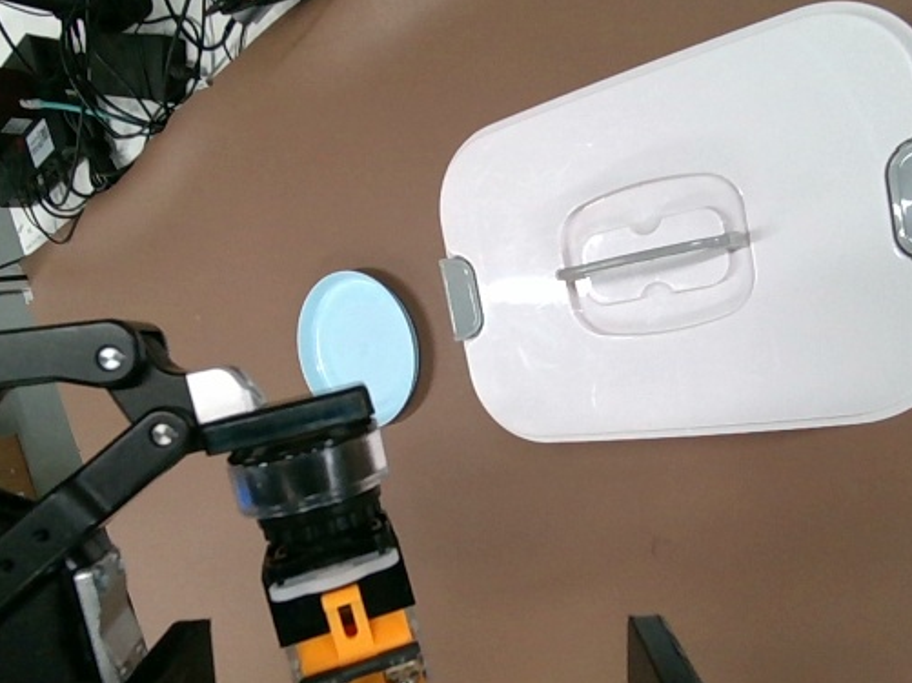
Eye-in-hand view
Tell me how to nudge the arm so it's aiming right at the switch at (335, 574).
0.018m to the left; 0.016m up

